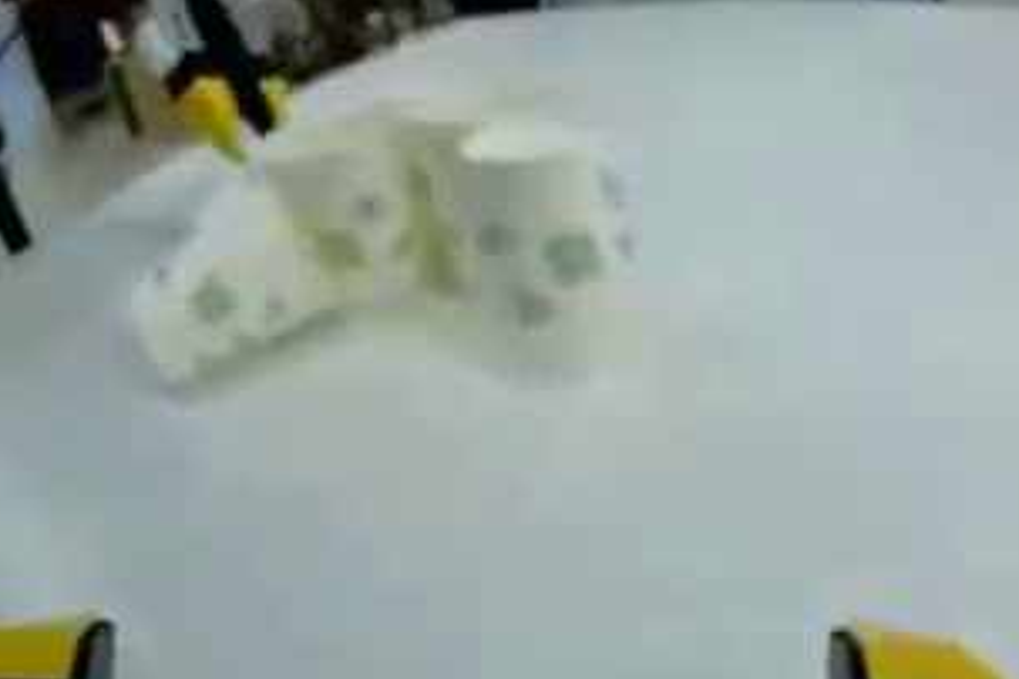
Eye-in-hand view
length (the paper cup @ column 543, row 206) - 0.091m.
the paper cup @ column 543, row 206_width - 0.062m.
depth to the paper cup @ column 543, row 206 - 0.230m.
